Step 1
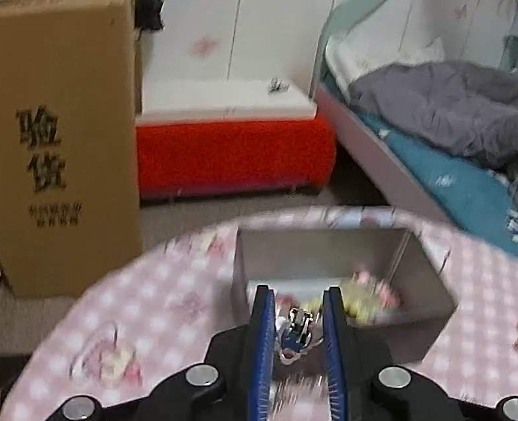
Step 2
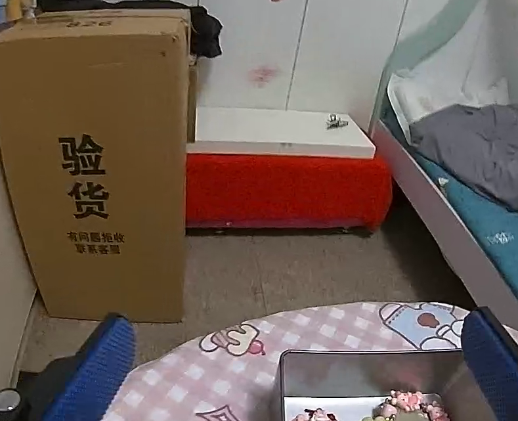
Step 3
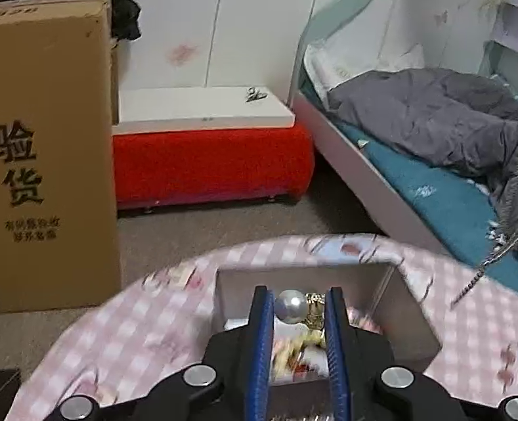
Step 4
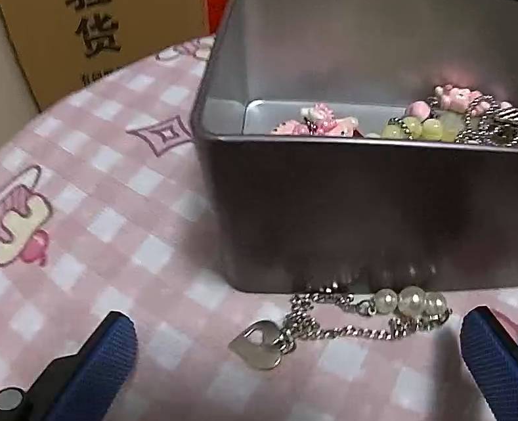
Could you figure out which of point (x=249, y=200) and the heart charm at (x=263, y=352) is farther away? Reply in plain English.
The heart charm at (x=263, y=352) sits farther back.
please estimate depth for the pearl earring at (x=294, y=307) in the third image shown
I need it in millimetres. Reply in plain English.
130 mm or so.
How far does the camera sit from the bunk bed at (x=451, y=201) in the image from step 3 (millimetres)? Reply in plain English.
Looks like 1081 mm.
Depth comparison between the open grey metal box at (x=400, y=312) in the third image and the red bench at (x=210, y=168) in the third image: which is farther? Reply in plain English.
The red bench is further.
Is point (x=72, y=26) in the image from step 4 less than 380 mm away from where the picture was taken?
No
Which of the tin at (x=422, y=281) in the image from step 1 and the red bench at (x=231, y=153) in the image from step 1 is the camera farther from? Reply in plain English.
Probably the red bench.
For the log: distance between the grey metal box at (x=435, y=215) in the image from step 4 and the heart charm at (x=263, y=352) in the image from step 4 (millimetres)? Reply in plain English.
Roughly 65 mm in a straight line.
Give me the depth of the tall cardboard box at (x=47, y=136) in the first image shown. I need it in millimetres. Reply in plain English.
Roughly 837 mm from the viewpoint.
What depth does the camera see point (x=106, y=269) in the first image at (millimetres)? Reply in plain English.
Looks like 1129 mm.
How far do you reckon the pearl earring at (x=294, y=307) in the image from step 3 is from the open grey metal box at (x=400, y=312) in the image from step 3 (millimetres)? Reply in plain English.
approx 200 mm
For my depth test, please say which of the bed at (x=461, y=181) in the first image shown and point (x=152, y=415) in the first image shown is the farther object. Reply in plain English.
The bed at (x=461, y=181) in the first image shown is further away.
